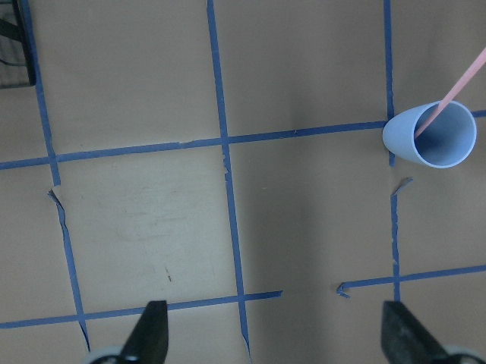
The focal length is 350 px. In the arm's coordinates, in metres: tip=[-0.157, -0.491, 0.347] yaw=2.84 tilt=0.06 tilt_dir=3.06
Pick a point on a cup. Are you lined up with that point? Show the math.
Cup: at (444, 144)
Going straight down, the gripper lands at: (241, 199)
Offset right in the picture ≈ 0.263 m
Offset up in the picture ≈ 0.071 m
Picture right, in the arm's axes = (cos(yaw), sin(yaw)) = (cos(2.84), sin(2.84)) = (-0.955, 0.297)
Picture up, in the arm's axes = (-sin(yaw), cos(yaw)) = (-0.297, -0.955)
Move = offset right * picture right + offset up * picture up = 0.263 * (-0.955, 0.297) + 0.071 * (-0.297, -0.955) = (-0.272, 0.010) m
New position = tip + move = (-0.157, -0.491) + (-0.272, 0.010) = (-0.429, -0.481) m
Length of the move = sqrt((-0.272)^2 + 0.010^2) = 0.272 m
Lined up (within 0.02 m)? 0.272 >= 0.02, so no
